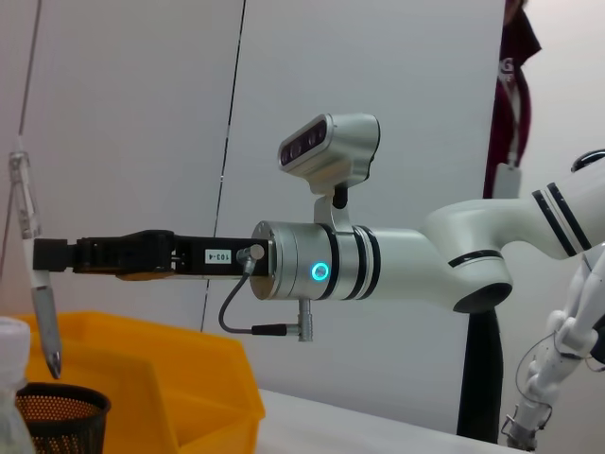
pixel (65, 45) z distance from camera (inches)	23
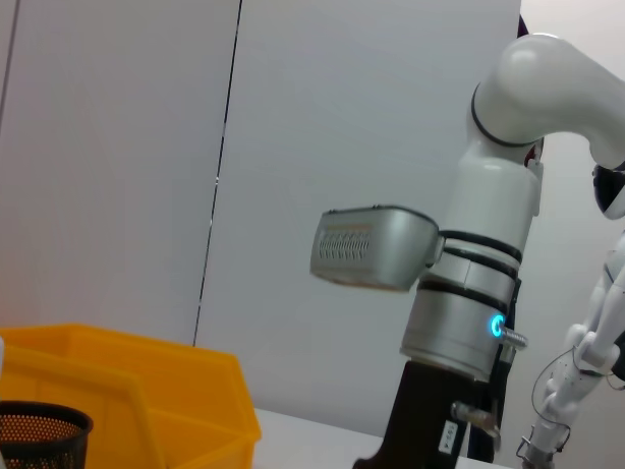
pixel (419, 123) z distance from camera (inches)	33
